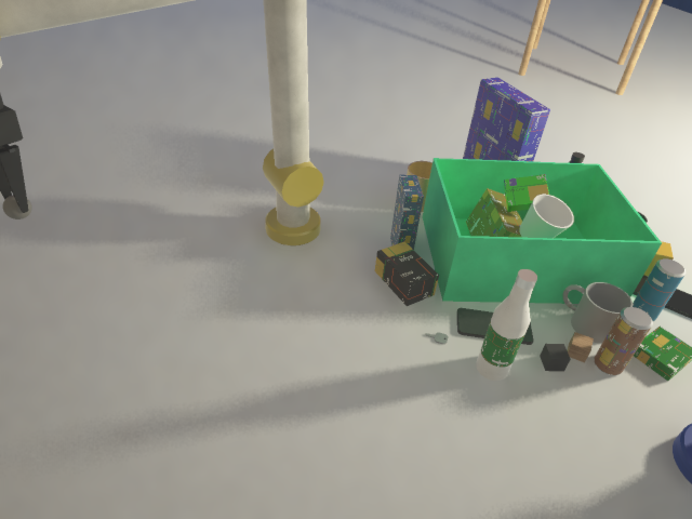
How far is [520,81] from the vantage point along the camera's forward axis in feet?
6.794

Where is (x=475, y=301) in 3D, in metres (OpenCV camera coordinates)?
(0.272, 0.088, 1.091)

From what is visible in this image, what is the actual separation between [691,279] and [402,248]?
2.227ft

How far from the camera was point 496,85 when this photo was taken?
49.93 inches

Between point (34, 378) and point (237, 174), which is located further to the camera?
point (237, 174)

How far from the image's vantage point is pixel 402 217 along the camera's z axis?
1.099 m

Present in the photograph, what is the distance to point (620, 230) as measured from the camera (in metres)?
1.132

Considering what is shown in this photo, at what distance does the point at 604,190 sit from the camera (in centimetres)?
119.5

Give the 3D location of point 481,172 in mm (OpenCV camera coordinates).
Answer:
(322, -207, 1229)

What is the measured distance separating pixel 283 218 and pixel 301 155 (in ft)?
0.557

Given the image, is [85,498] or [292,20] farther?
[292,20]

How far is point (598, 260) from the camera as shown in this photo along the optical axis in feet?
3.367

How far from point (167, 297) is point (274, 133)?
399mm

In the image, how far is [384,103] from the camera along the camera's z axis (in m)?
1.834

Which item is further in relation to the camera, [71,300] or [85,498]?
[71,300]

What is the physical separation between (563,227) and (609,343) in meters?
0.233

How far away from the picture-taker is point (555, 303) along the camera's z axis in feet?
3.618
